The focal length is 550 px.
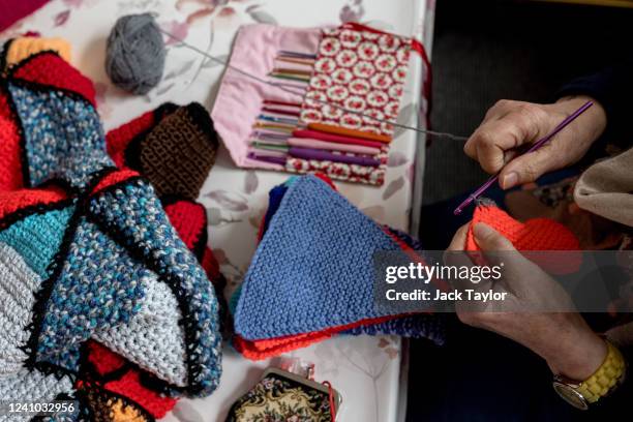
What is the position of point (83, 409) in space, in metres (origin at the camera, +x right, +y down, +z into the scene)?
(-0.26, 0.22, 0.62)

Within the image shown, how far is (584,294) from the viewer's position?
0.64 meters

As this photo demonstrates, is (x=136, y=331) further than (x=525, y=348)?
No

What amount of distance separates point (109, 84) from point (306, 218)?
1.56 feet

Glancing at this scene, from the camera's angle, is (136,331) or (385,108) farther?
(385,108)

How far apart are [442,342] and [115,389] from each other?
0.39 metres

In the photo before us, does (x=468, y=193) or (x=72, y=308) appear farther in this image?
(x=468, y=193)

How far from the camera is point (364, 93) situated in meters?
0.85

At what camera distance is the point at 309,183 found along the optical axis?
0.72 metres

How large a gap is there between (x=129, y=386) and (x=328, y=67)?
55 cm

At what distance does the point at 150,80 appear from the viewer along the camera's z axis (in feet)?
2.92

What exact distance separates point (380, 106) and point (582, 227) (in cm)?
33

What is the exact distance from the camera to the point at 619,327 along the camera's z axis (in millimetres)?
623

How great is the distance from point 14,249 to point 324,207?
36cm

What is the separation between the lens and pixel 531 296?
60 cm

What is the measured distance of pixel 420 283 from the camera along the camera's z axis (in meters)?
0.66

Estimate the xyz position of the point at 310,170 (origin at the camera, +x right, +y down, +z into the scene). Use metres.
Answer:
(-0.01, -0.06, 0.82)

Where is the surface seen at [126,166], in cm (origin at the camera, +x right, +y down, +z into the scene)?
(-27, -6, 78)

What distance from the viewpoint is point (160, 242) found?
62 centimetres

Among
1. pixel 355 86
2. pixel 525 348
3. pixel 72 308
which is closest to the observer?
pixel 72 308

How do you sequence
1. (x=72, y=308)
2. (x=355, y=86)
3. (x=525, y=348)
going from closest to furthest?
(x=72, y=308), (x=525, y=348), (x=355, y=86)

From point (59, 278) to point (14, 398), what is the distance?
0.15m

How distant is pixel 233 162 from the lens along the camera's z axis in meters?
0.86
